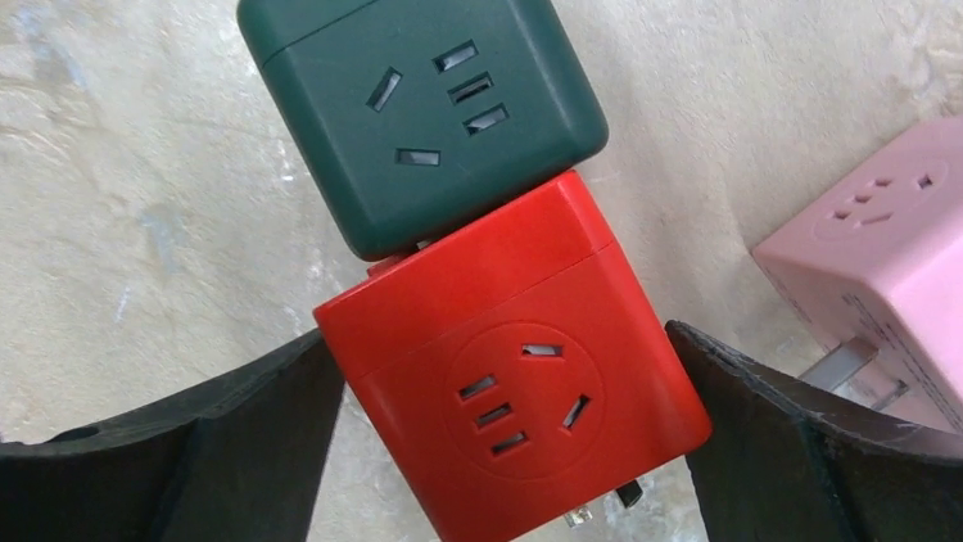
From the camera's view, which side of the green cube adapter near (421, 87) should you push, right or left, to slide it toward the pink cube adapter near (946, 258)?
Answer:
left
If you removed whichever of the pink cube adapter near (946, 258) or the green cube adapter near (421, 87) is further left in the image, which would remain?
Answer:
the pink cube adapter
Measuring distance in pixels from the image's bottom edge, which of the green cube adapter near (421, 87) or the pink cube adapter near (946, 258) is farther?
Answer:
the green cube adapter
